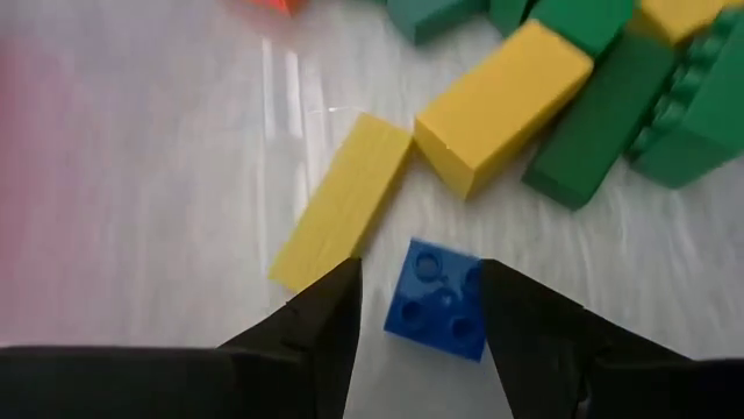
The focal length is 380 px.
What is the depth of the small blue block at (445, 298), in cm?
12.3
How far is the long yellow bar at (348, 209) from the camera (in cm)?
14.3
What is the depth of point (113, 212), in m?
0.162
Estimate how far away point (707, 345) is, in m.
0.129
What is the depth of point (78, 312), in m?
0.150
